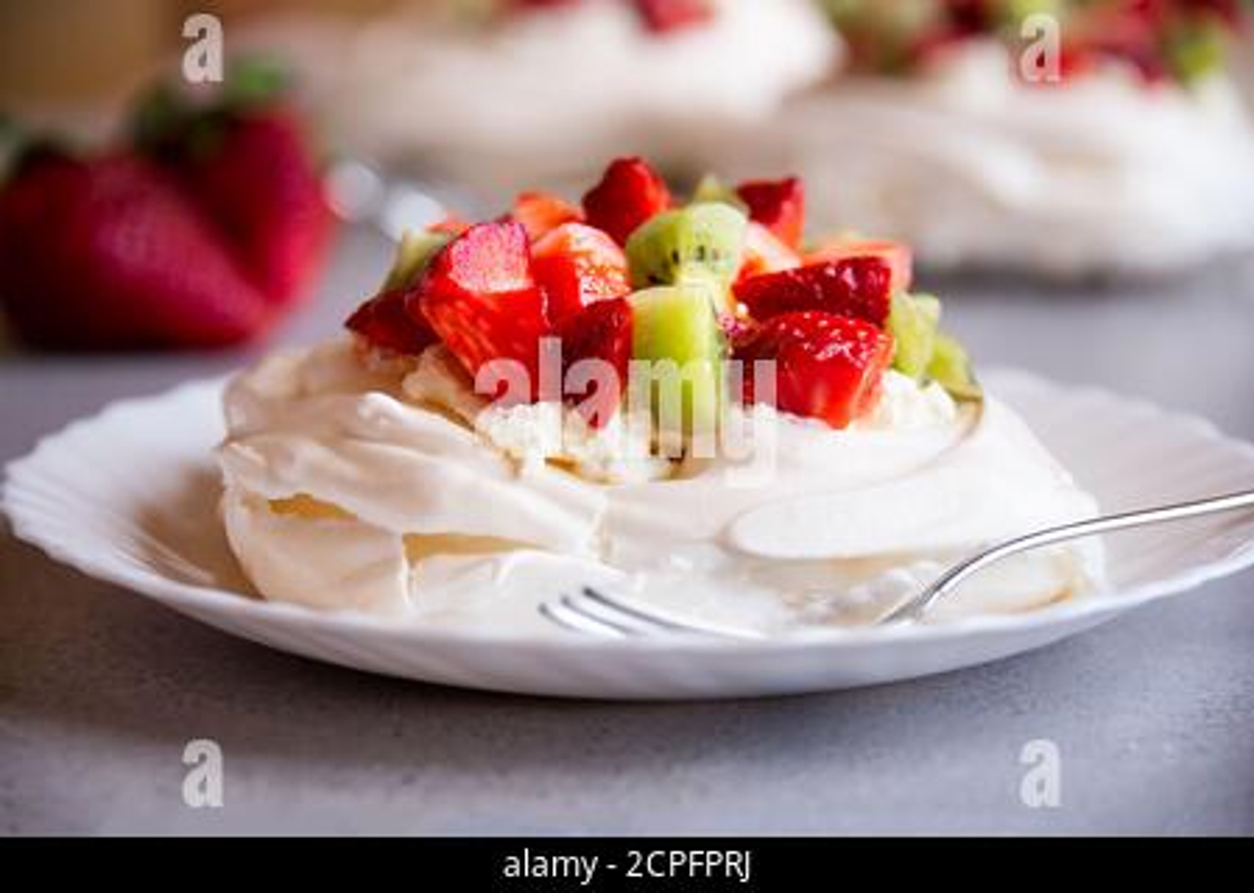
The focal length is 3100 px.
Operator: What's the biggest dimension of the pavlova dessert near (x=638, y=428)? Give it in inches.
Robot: Around 4.1in.
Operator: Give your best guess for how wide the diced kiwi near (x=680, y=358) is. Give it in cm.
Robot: Around 1.2cm.
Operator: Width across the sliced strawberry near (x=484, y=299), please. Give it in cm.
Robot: Around 1.6cm.
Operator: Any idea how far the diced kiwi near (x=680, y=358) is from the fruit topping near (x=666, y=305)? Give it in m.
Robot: Around 0.007m.
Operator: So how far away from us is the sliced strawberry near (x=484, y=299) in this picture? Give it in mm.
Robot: Around 405mm.
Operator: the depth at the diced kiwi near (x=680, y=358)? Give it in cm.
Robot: Around 39.6cm.
